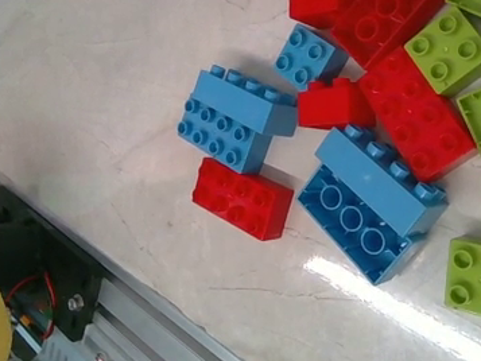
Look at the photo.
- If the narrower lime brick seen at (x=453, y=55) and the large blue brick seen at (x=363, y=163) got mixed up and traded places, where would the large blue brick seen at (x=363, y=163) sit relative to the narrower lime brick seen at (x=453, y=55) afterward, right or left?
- Right.
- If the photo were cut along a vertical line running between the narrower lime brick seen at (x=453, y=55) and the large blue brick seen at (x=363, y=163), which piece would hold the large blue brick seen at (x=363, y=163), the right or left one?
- Left.
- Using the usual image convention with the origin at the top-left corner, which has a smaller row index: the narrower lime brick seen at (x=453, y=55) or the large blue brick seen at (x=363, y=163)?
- The narrower lime brick.
